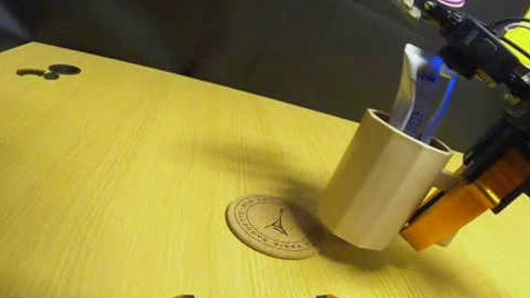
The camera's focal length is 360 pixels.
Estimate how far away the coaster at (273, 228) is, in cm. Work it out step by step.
Real size ≈ 8.8 cm
Edge pixels: (227, 206), (316, 245)
Size in pixels = √((316 − 227)² + (245 − 206)²) = 97 px
Distance = focal length × real size / size in pixels = 360 × 8.8 / 97 = 32.7 cm
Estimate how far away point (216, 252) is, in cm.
25.2
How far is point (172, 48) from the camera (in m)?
0.613
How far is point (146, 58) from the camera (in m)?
0.622
